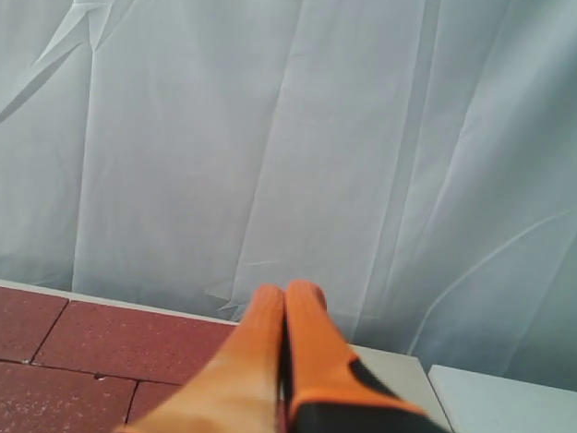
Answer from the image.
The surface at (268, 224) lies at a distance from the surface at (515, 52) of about 16.4 inches.
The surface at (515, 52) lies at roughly 23.8 inches from the camera.
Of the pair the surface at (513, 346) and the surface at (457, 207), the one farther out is the surface at (513, 346).
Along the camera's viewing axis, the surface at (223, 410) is 2.6 inches out.
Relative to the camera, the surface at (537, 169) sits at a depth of 26.3 inches.
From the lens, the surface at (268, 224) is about 27.1 inches away.
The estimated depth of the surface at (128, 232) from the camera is 26.9 inches.
